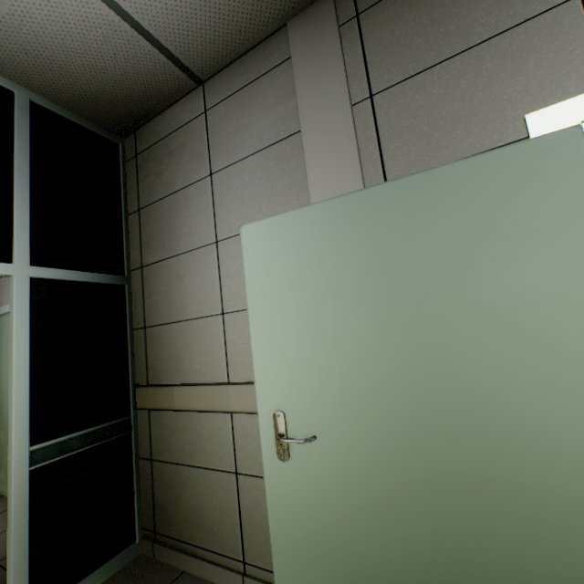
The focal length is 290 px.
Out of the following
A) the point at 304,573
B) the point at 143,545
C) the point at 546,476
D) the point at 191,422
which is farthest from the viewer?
the point at 143,545

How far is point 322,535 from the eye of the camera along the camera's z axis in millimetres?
1284

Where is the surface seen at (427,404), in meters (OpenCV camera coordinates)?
(0.54, 0.45, 1.16)

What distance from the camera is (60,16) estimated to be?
1593mm

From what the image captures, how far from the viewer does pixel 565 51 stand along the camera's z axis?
44.8 inches

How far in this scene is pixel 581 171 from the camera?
102 centimetres

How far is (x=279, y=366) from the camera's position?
1.43 metres

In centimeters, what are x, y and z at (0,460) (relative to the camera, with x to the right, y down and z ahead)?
(-342, 198, 343)

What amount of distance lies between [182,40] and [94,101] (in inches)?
34.4

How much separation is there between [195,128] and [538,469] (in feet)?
8.67

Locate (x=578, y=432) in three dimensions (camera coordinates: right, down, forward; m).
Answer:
(0.95, 0.46, 0.97)

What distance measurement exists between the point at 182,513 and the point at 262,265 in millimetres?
1798

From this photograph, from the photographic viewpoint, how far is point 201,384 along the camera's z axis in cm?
190

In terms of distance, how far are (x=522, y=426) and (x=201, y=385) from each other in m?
1.66

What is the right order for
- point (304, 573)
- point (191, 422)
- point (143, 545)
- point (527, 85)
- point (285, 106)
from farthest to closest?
1. point (143, 545)
2. point (191, 422)
3. point (285, 106)
4. point (304, 573)
5. point (527, 85)

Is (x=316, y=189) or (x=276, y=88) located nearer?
(x=316, y=189)

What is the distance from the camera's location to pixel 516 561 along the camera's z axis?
1009 mm

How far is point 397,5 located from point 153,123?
190 centimetres

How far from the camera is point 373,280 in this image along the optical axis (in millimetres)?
1276

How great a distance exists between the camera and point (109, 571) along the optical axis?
1932 mm

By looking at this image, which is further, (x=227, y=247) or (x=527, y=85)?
(x=227, y=247)

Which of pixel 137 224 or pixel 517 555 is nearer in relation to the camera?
pixel 517 555

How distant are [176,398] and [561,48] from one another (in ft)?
8.67
